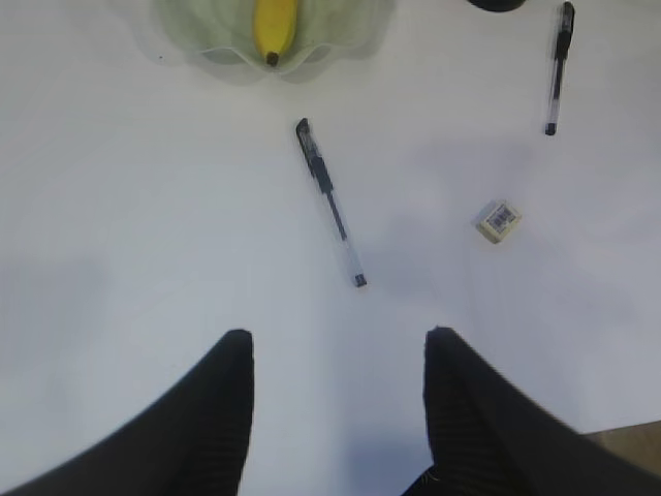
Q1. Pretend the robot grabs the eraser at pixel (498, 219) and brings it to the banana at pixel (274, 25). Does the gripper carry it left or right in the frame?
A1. left

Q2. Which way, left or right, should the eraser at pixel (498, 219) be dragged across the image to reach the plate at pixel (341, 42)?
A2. left

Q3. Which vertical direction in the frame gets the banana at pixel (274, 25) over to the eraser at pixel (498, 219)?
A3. down

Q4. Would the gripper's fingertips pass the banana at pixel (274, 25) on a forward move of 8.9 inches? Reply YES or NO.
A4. NO

